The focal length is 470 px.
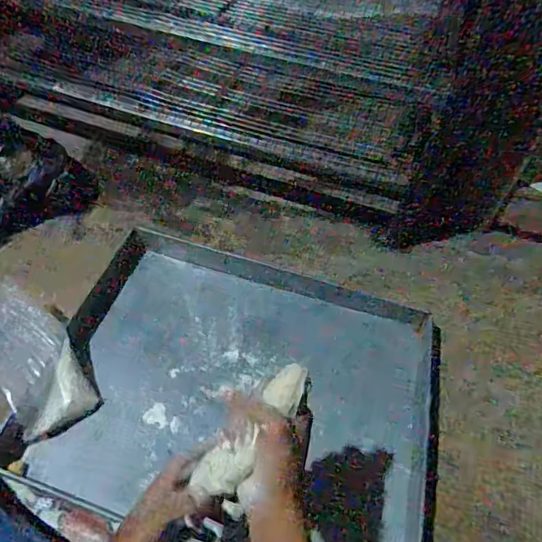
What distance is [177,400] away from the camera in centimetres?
67.6

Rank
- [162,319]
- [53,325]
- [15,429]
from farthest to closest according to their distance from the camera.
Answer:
[162,319] > [53,325] > [15,429]

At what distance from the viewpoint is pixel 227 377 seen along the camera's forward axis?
2.317ft

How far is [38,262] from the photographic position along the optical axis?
725 mm

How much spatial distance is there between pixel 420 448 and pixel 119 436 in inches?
15.62

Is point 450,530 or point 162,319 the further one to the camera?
point 162,319

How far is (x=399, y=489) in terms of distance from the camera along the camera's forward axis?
2.039ft

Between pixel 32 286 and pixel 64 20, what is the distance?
1.326 feet

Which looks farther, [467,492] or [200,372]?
[200,372]

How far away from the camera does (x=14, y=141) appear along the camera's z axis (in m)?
0.765

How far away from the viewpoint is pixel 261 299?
77.5 centimetres

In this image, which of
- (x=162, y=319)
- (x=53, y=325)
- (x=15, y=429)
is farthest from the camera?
(x=162, y=319)

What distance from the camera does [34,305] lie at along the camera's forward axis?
665 mm

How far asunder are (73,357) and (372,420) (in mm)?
425

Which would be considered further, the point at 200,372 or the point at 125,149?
the point at 125,149

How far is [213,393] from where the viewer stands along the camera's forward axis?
2.265 feet

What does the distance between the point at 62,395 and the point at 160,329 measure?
6.85 inches

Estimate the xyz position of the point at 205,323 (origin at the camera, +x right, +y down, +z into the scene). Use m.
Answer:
(-0.109, 0.084, 0.757)

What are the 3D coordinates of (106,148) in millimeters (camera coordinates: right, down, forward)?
(-294, -216, 808)

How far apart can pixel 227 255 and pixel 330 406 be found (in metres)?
0.291

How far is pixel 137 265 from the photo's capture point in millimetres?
778

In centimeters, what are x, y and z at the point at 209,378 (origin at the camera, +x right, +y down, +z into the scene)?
(-9.4, 15.9, 70.3)

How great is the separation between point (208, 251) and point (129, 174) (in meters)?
0.195
